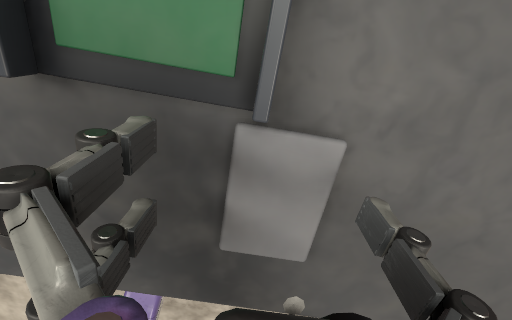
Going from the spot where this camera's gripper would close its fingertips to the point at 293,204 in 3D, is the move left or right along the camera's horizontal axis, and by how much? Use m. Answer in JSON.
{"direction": "right", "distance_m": 0.026}

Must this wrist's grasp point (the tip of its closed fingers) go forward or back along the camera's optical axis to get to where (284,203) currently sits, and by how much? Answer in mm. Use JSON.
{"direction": "forward", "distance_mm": 39}

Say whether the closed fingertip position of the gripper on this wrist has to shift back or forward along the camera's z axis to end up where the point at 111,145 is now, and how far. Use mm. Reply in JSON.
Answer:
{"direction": "back", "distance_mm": 56}

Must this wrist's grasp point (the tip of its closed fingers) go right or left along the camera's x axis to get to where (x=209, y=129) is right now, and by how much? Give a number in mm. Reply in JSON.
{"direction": "left", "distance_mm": 37}

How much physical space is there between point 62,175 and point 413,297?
0.457ft

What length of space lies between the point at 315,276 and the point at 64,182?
0.227m

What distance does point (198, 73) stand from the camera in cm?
15.5

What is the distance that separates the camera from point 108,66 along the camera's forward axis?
6.11 inches

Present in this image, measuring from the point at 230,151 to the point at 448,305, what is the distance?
0.468ft

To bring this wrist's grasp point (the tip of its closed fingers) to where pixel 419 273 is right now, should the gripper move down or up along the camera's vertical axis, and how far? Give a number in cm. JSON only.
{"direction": "down", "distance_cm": 2.7}

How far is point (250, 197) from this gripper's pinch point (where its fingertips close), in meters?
0.039

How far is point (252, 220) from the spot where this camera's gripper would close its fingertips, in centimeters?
5.6

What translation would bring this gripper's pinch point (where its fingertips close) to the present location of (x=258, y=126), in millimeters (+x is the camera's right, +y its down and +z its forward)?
(-1, -44, 15)

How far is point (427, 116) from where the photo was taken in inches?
6.56

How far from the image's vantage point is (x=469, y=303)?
0.090 m

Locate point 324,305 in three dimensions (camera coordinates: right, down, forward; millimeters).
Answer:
(72, 153, 256)

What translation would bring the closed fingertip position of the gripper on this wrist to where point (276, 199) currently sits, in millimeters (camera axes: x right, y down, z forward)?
(13, 10, 38)

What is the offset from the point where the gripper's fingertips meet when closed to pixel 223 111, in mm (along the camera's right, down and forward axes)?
(-26, -54, 17)

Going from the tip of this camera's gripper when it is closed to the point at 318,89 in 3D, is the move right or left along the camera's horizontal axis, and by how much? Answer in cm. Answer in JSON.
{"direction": "right", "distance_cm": 3.8}

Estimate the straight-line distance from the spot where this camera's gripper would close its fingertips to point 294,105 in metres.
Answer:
0.064
